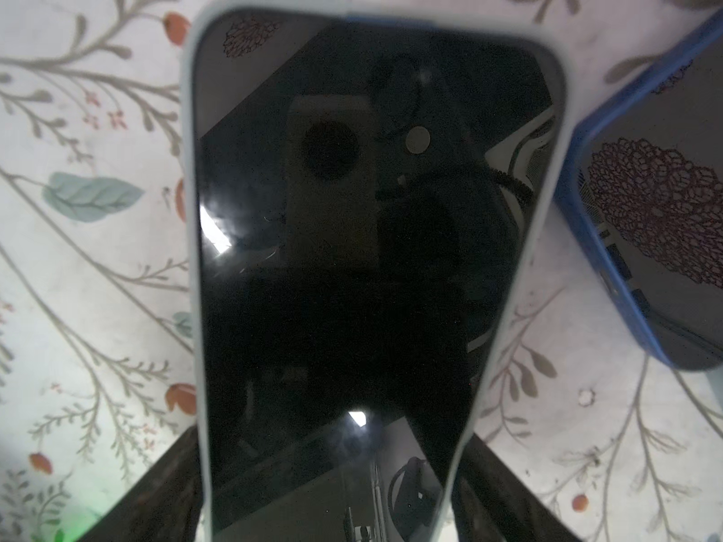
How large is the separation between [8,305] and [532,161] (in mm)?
136

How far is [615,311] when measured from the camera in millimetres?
91

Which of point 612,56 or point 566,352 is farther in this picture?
point 566,352

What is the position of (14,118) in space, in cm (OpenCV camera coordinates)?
(-7.7, -3.2, 5.8)

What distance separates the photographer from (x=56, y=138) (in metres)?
0.060

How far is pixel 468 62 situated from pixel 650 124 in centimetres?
3.7

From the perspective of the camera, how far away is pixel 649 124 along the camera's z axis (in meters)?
0.068

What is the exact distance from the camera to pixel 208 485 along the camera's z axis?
78 mm

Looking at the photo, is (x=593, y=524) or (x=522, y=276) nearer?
(x=522, y=276)

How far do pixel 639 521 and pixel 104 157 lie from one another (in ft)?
0.648

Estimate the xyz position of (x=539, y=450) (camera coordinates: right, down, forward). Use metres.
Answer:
(0.056, 0.054, 0.105)

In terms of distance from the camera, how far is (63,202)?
6.5 centimetres

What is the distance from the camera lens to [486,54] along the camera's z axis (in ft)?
0.217

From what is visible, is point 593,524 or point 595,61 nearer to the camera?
point 595,61

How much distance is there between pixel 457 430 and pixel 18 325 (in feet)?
0.408

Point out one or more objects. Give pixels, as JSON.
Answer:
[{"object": "cased phone", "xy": [341, 235]}]

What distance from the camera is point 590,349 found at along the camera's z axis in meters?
0.094

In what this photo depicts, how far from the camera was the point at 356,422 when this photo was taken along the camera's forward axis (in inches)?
3.33
